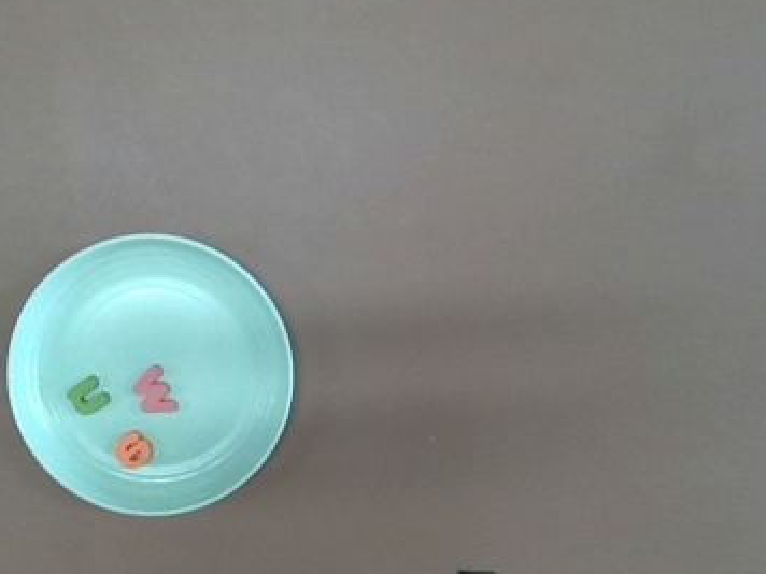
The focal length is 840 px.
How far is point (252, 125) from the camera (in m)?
0.589
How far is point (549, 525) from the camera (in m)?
0.612
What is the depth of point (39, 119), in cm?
58.8
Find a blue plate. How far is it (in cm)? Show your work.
Pixel: (149, 351)
Edge pixels: (9, 375), (291, 375)
Size in the image = 291 - 9 = 282 px
True size ~ 19.6 cm
Distance from the camera = focal length * true size / size in the image = 840 * 19.6 / 282 = 58.4 cm
